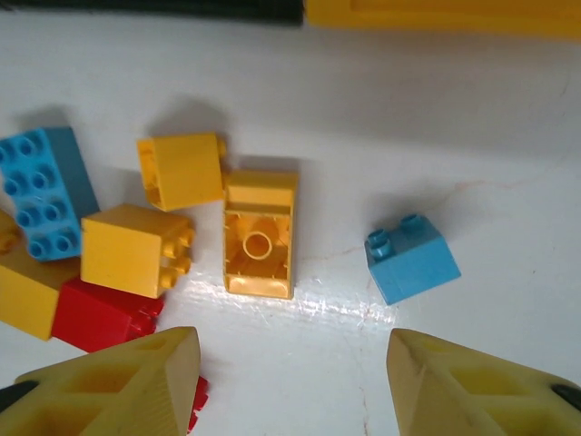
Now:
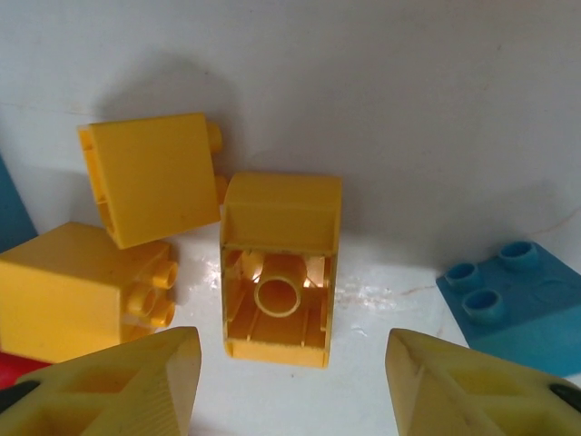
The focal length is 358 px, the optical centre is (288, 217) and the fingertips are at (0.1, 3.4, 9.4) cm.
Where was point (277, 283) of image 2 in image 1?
[257, 237]
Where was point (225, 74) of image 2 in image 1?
[227, 109]
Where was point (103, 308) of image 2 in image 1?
[149, 249]
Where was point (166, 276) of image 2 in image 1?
[187, 238]
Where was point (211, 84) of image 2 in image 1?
[218, 115]
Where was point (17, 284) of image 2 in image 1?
[97, 234]
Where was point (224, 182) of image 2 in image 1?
[226, 175]
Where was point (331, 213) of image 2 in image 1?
[291, 192]
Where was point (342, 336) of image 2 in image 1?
[304, 283]
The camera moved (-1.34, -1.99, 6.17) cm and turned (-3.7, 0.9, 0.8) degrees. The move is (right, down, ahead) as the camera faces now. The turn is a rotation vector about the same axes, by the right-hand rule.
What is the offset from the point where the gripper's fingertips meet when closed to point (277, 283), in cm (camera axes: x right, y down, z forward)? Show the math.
Same point in image 1: (257, 237)
Lens distortion: small
Without the rotation = (257, 237) rotated by (3.7, -0.9, -0.8) degrees = (251, 214)
Disparity in y = 214 − 283 = -69 px
Pixels from centre = 214 − 217 = -3 px
Depth = (focal length × move down − pixels from centre × move ahead) ÷ disparity = (358 × (-1.99) − (-3) × 6.17) ÷ (-69) = (-712.42 − (-18.51)) ÷ (-69) = -693.91 ÷ (-69) = 10.1 cm
Right of the camera = (x − centre x) × depth ÷ focal length = (277 − 288) × 10.1 ÷ 358 = -0.3 cm
Down from the camera = (y − centre y) × depth ÷ focal length = (283 − 217) × 10.1 ÷ 358 = 1.9 cm
From the fingertips = (right, down, depth) − fingertips = (-0.3, 1.9, 10.1) − (0.1, 3.4, 9.4) = (-0.4, -1.5, 0.7) cm
Between the fingers? maybe
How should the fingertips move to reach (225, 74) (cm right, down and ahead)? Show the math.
Same point in image 1: (227, 109)
Lens distortion: small
Without the rotation = (227, 109) rotated by (3.7, -0.9, -0.8) degrees = (218, 84)
Disparity in y = 84 − 74 = 10 px
Pixels from centre = 84 − 217 = -133 px
Depth = (focal length × move down − pixels from centre × move ahead) ÷ disparity = (358 × (-1.99) − (-133) × 6.17) ÷ 10 = (-712.42 − (-820.61)) ÷ 10 = 108.19 ÷ 10 = 10.8 cm
Right of the camera = (x − centre x) × depth ÷ focal length = (225 − 288) × 10.8 ÷ 358 = -1.9 cm
Down from the camera = (y − centre y) × depth ÷ focal length = (74 − 217) × 10.8 ÷ 358 = -4.3 cm
From the fingertips = (right, down, depth) − fingertips = (-1.9, -4.3, 10.8) − (0.1, 3.4, 9.4) = (-2.0, -7.7, 1.4) cm
Between the fingers? no
